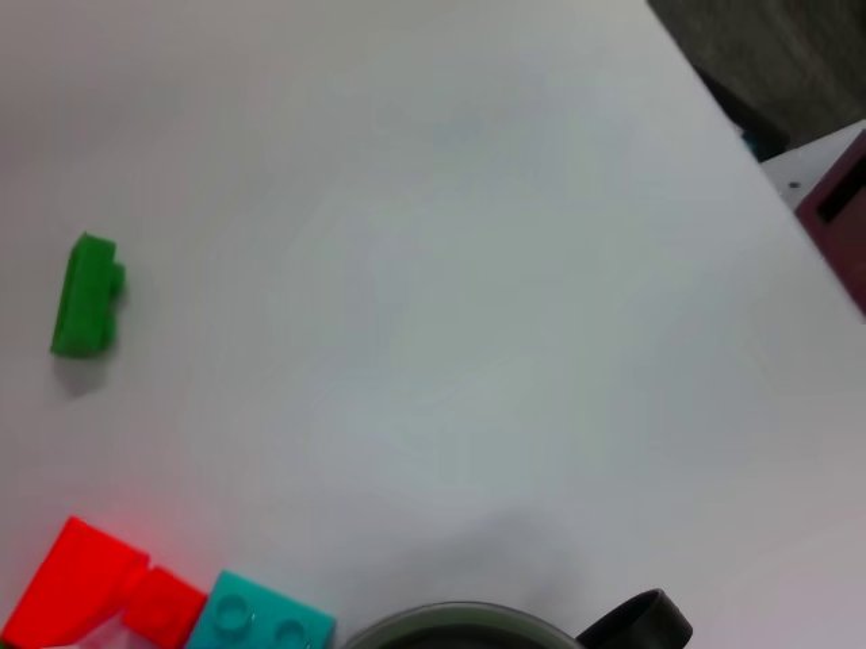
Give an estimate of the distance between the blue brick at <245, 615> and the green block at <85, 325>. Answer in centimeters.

8.9 centimeters

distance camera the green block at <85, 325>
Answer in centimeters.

22.5 centimeters

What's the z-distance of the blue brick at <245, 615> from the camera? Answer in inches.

8.0 inches

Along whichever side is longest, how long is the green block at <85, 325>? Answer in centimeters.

3.3 centimeters

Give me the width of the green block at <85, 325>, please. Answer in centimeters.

1.4 centimeters

